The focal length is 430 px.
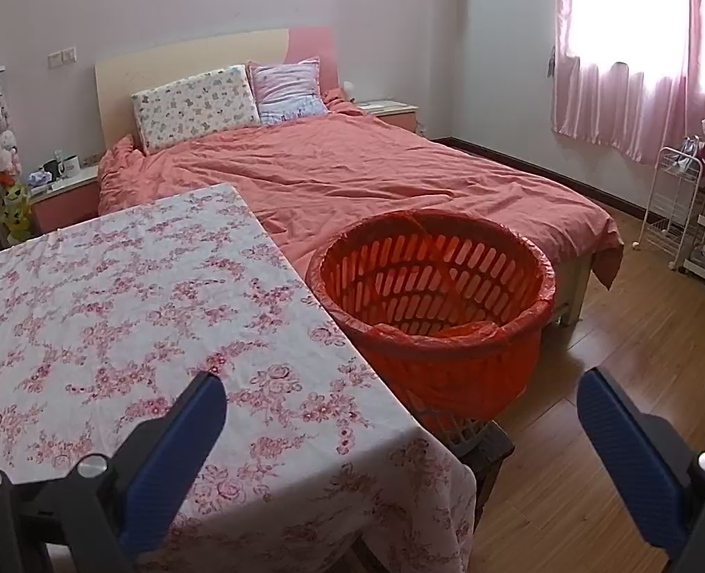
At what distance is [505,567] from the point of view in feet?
2.48

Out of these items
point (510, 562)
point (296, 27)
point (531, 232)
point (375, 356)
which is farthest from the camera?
point (296, 27)

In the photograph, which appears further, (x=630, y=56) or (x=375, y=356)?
(x=630, y=56)

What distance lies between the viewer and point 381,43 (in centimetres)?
269.4

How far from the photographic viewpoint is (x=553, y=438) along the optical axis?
1.04m

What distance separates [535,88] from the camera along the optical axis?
2.51 metres

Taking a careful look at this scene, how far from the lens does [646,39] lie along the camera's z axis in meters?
1.65

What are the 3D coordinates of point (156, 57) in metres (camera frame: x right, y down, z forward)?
(-1.144, -1.249, 1.966)

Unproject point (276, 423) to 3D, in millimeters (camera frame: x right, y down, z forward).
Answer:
(-56, 98, 292)

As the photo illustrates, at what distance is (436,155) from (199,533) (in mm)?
1634

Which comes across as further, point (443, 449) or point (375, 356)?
point (375, 356)

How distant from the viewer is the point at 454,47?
2.97 m

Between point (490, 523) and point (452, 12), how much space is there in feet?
11.11

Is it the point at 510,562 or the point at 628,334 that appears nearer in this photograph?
the point at 510,562

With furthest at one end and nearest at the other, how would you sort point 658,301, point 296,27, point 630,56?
point 296,27, point 630,56, point 658,301

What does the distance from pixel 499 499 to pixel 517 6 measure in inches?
117.09

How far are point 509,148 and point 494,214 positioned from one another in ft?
6.86

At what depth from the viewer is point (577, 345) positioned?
1.35 m

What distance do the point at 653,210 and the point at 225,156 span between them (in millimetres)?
2353

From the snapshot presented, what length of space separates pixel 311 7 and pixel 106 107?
4.662 ft

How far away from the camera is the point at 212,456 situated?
0.874 ft

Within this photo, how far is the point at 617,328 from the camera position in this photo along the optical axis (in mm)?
1395

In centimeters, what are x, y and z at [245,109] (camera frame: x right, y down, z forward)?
(-61.4, -96.4, 216.9)
